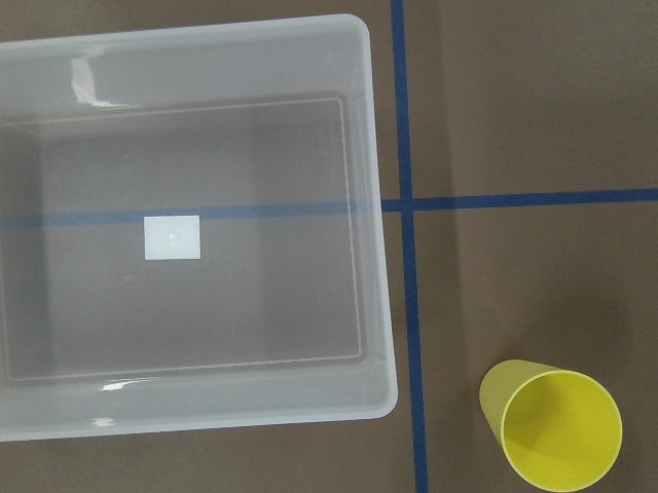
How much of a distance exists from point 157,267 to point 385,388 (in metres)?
0.228

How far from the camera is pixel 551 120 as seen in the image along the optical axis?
39.2 centimetres

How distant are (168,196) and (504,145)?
29.2 cm

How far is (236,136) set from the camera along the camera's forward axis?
0.417 meters

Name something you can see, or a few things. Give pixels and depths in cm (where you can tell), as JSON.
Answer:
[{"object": "cup", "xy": [556, 430], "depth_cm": 36.2}, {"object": "clear plastic box", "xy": [374, 205]}]

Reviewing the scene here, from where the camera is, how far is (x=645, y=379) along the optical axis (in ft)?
1.222

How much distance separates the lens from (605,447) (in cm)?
32.1

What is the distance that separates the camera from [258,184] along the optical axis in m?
0.417

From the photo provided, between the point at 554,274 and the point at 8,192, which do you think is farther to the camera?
the point at 8,192

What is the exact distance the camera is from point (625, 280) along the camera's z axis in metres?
0.378

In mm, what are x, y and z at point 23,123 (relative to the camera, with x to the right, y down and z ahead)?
(-264, -108, 410)

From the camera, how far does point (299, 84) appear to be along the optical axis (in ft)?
1.274

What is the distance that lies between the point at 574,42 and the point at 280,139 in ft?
0.845

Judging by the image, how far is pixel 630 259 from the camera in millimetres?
379

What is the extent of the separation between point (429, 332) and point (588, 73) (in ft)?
0.819

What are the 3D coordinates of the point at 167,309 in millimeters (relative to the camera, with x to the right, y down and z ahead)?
(-142, 53, 419)
